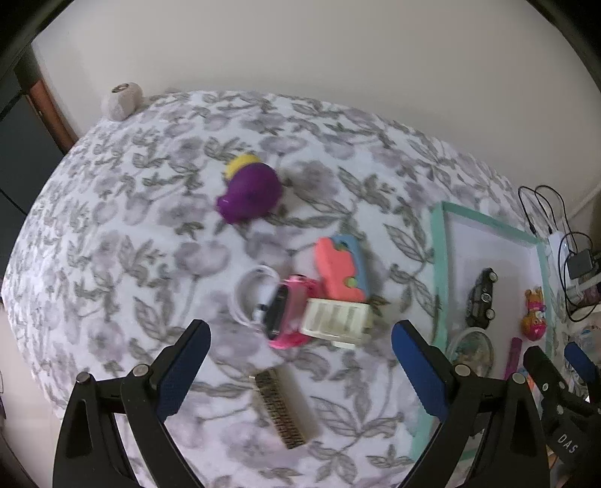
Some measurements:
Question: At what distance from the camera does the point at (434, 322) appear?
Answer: About 204 millimeters.

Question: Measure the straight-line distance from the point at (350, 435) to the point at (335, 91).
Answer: About 515 millimeters.

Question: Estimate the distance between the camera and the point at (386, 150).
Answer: About 299 millimeters.

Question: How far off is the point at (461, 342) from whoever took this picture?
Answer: About 165 millimeters.

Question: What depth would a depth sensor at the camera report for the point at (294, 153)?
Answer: About 291 millimeters.

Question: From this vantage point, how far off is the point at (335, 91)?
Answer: About 351 millimeters.

